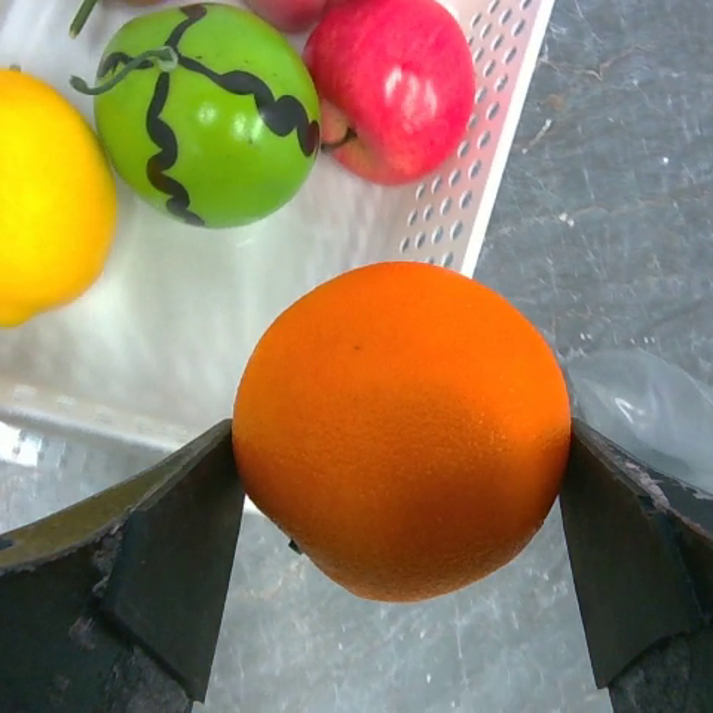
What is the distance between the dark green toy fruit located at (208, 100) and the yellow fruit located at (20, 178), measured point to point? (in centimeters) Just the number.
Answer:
6.5
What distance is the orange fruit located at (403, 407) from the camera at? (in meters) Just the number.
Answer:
0.108
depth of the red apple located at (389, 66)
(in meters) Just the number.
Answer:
0.238
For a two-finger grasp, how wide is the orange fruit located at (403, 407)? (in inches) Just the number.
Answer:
2.7
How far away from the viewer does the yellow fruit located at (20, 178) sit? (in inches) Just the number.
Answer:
7.2
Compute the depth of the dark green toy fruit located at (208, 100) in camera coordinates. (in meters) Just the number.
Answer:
0.194
